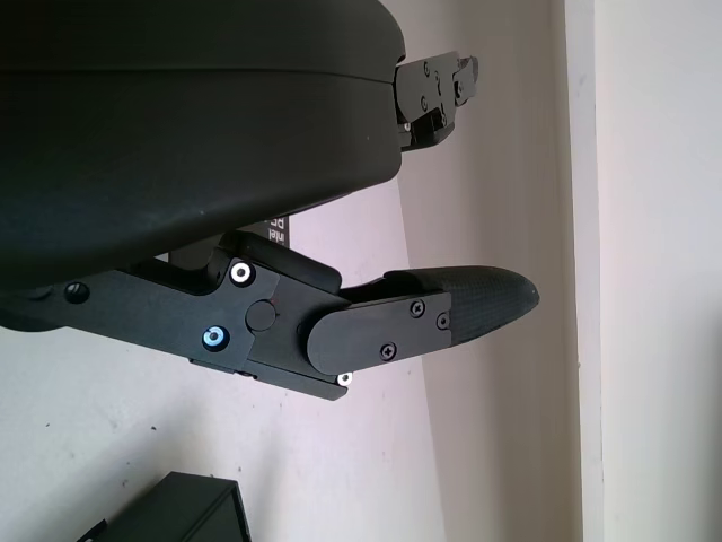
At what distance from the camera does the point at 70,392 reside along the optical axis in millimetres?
129

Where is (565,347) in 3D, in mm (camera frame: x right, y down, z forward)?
(219, 85, 468)

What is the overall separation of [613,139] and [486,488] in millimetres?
439

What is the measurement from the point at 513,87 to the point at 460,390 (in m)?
0.339

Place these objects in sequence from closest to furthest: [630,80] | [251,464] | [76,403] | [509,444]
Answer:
[76,403] → [251,464] → [630,80] → [509,444]

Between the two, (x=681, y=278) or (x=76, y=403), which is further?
(x=681, y=278)

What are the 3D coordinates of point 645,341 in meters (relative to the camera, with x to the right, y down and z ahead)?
(0.288, 0.075, 0.443)

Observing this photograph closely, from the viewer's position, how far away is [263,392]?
21.9cm

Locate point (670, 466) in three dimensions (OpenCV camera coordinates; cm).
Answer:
(33.7, 21.7, 47.6)

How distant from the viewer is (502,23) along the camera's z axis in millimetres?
397

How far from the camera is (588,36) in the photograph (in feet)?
1.200

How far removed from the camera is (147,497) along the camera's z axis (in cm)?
14.4

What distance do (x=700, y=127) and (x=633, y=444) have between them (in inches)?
13.09

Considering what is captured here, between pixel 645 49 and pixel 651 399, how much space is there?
34.1cm

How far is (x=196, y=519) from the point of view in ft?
0.433

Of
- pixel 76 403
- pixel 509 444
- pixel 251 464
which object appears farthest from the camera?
pixel 509 444

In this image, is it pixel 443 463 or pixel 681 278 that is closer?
pixel 681 278

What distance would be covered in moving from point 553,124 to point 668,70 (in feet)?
0.313

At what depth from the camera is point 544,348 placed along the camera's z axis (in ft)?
1.567

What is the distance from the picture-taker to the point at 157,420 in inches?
6.20

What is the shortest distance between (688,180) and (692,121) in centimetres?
5.0

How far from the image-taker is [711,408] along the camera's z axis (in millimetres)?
443
